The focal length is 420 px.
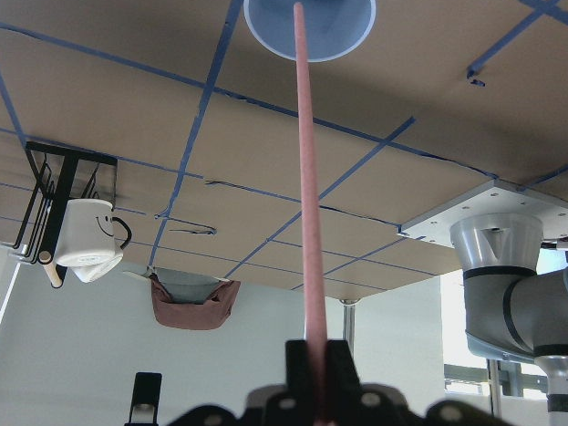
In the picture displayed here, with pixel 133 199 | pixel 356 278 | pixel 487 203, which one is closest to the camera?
pixel 487 203

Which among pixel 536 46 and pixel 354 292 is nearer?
pixel 536 46

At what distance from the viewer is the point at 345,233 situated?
899 millimetres

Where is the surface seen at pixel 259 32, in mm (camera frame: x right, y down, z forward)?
(-16, -117, 274)

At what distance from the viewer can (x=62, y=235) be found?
0.624m

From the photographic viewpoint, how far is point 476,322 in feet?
2.267

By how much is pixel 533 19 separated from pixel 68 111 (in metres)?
0.539

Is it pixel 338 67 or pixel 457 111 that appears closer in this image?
pixel 338 67

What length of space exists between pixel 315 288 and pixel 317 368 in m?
0.034

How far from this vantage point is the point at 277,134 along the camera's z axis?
56.7cm

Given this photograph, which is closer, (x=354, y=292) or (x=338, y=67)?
(x=338, y=67)

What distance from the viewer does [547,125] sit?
0.495 m

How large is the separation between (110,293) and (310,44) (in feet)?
7.561

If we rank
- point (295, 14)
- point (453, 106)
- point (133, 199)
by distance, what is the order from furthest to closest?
point (133, 199) > point (453, 106) > point (295, 14)

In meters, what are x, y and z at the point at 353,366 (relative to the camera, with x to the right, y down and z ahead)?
(0.022, 0.049, 0.136)

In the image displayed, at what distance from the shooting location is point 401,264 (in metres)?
1.058

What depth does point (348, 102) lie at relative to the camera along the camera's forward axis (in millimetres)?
491

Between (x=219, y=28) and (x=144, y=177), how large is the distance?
38.6cm

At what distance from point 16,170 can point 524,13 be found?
788mm

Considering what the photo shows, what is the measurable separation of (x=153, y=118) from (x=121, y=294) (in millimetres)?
1990

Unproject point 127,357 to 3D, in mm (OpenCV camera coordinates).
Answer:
(-826, 759, 2236)

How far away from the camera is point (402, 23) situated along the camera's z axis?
38.0cm

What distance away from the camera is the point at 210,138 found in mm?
592
